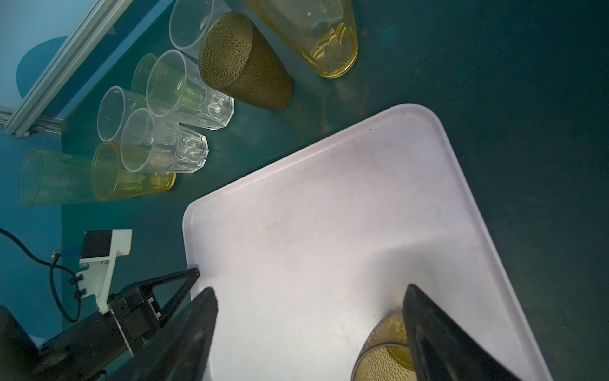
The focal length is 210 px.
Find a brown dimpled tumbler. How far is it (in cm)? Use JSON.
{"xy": [242, 69], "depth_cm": 21.2}
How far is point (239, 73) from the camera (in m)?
0.214
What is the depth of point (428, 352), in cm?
8.0
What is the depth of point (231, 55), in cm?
21.8
